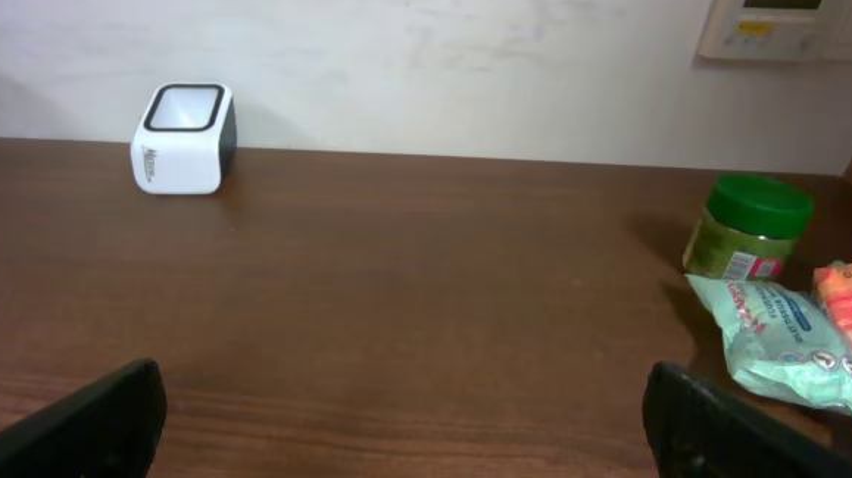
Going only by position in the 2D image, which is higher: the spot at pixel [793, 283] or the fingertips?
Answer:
The spot at pixel [793, 283]
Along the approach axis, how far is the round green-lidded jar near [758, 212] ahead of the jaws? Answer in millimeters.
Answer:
Roughly 248 millimeters
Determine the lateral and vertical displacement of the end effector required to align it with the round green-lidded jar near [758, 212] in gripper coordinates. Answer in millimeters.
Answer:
263 millimeters right; 74 millimeters down
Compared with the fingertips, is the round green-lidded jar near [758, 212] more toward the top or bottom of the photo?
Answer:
Top
